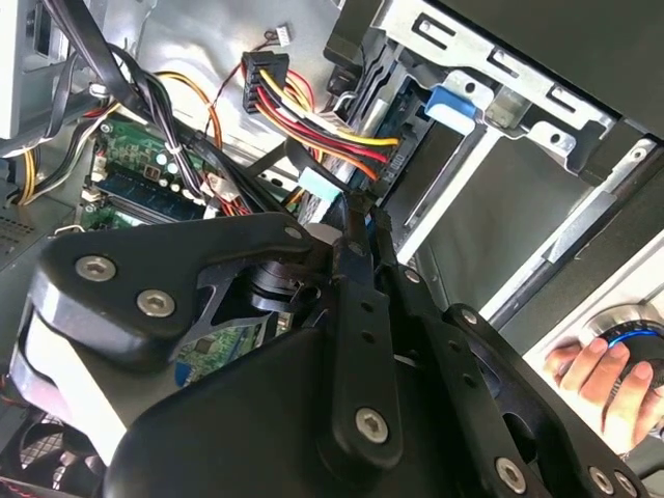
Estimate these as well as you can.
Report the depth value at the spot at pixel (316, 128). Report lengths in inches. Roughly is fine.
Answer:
6 in
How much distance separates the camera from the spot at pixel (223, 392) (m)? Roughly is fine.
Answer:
0.06 m
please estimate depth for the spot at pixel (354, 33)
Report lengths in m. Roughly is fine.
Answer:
0.12 m
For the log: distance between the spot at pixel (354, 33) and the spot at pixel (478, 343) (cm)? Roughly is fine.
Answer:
9 cm
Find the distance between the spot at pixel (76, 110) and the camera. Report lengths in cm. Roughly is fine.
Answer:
25 cm
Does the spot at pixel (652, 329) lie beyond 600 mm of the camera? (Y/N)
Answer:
N
